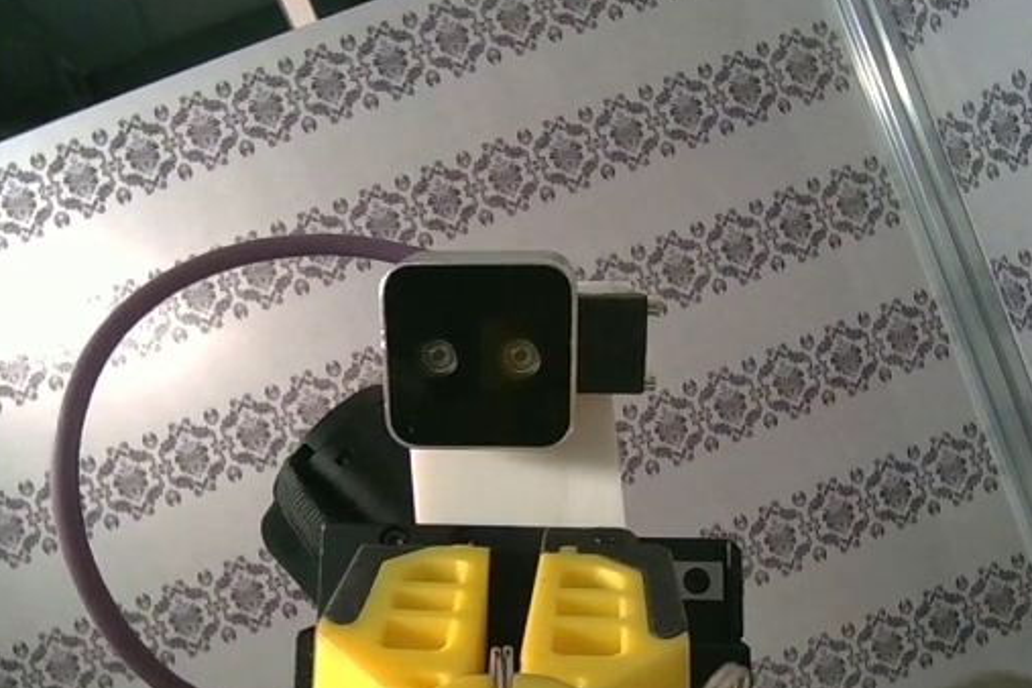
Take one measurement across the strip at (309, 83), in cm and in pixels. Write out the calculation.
Real span: about 6.8 cm
Edge pixels: (299, 55), (326, 126)
Span in pixels = sqrt((326 - 299)^2 + (126 - 55)^2) = 76 px
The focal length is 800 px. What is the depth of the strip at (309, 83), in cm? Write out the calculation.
Distance = focal length * real span / span in pixels = 800 * 6.8 / 76 = 71.6 cm
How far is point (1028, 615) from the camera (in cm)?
76.4
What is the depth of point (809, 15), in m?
0.745
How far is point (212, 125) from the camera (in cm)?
72.0
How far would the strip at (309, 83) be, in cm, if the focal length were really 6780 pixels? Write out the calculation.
Distance = focal length * real span / span in pixels = 6780 * 6.8 / 76 = 606.6 cm
